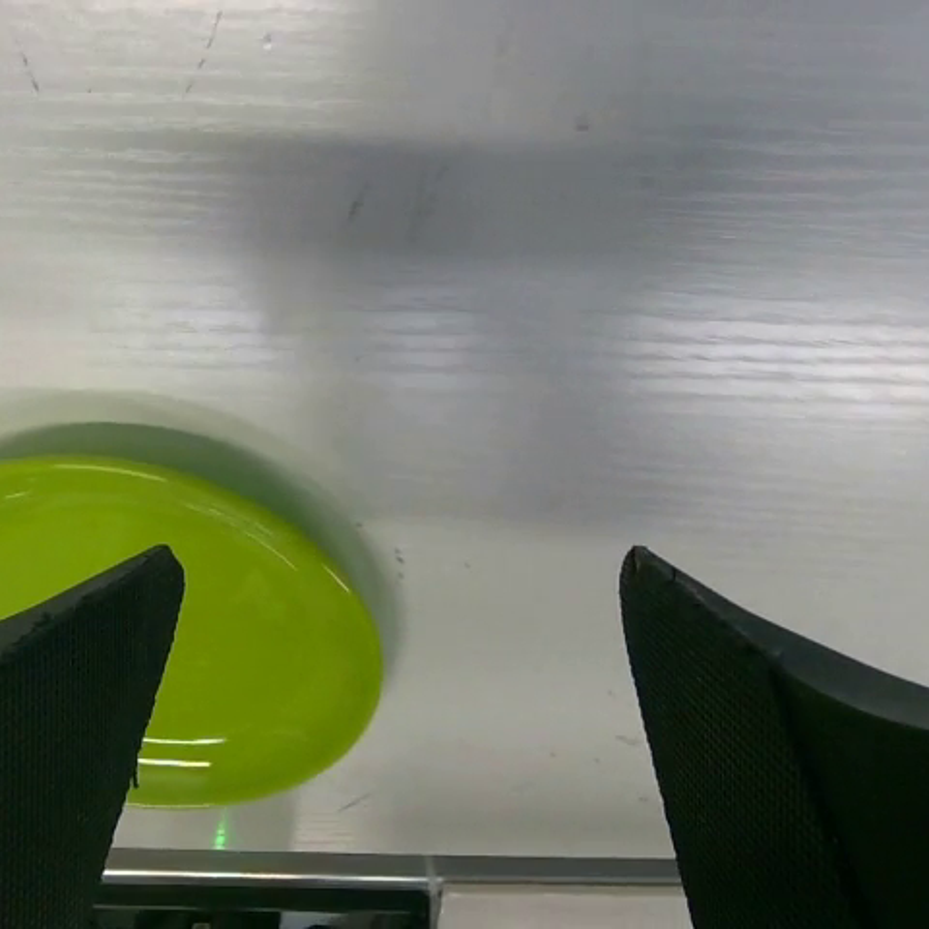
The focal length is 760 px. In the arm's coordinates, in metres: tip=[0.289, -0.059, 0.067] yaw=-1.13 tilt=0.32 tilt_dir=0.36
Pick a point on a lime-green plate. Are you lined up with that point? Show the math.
Lime-green plate: pixel (268, 691)
Where the gripper would land: (398, 417)
Error right in the picture ≈ -0.046 m
Error up in the picture ≈ -0.105 m
Picture right, in the arm's axes = (cos(yaw), sin(yaw)) = (cos(-1.13), sin(-1.13)) = (0.427, -0.904)
Picture up, in the arm's axes = (-sin(yaw), cos(yaw)) = (0.904, 0.427)
Move = error right × picture right + error up × picture up = -0.046 × (0.427, -0.904) + (-0.105) × (0.904, 0.427) = (-0.115, -0.003) m
Goal = tip + move = (0.289, -0.059) + (-0.115, -0.003) = (0.174, -0.062) m
Distance to move = √((-0.115)² + (-0.003)²) = 0.115 m
Lined up (within 0.02 m)? 0.115 ≥ 0.02, so no
